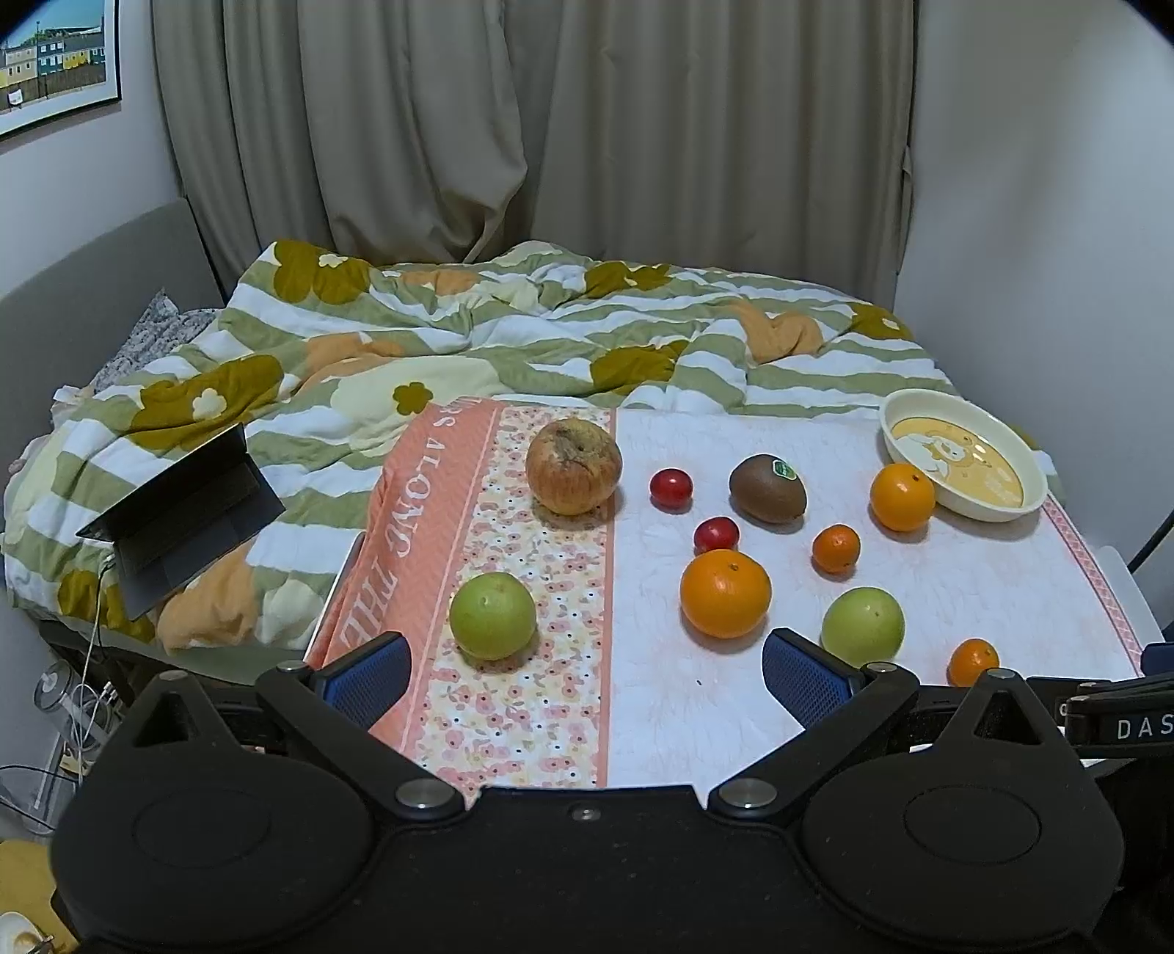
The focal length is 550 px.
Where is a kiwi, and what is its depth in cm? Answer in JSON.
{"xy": [768, 492], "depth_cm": 40.0}
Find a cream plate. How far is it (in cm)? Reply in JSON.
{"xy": [984, 472], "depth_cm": 46.5}
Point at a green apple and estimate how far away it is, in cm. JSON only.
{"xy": [866, 621], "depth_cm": 29.3}
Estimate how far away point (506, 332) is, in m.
1.032
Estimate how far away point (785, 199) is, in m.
1.345
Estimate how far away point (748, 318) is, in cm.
104.4
